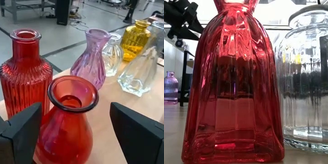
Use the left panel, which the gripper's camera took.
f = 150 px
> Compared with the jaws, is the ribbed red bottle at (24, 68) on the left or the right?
Left
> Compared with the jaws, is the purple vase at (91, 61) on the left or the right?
Right
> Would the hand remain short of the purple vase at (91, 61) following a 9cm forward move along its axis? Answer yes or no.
Yes
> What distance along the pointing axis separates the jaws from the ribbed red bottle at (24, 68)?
0.048m
